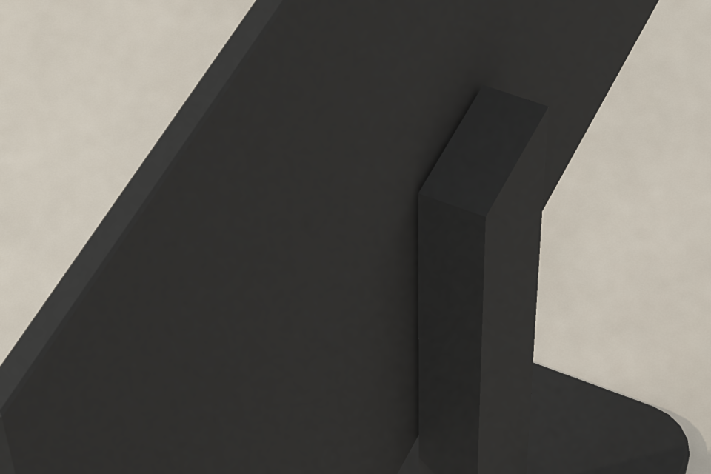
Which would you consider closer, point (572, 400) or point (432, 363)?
point (432, 363)

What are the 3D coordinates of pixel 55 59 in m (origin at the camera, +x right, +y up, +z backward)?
(-0.156, 0.092, -1.237)

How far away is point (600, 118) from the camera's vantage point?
1203 millimetres

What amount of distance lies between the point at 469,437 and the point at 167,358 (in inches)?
11.22

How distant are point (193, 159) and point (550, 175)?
399mm

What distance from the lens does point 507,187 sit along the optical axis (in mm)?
816

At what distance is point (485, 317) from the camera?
848mm

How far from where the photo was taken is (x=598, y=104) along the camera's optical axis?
3.371ft

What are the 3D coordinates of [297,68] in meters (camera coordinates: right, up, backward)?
(-0.016, 0.047, -0.660)

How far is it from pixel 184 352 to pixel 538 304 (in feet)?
1.63

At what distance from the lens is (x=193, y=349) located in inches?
25.88

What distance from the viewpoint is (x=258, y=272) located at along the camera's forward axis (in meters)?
0.69

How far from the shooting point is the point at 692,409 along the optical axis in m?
1.09

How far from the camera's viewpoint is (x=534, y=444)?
106.7cm

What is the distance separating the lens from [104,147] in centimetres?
119.8

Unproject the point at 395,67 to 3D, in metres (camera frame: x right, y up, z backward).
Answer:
(0.013, 0.053, -0.743)

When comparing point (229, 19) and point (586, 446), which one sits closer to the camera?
point (586, 446)

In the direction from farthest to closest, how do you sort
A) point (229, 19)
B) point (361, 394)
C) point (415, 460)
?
point (229, 19) → point (415, 460) → point (361, 394)

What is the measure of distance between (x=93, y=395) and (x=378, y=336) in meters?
0.24

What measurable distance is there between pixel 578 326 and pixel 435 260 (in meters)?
0.30

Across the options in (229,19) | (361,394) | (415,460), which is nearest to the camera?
(361,394)

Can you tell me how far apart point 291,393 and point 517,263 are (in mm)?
143

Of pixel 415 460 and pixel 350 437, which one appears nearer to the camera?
pixel 350 437
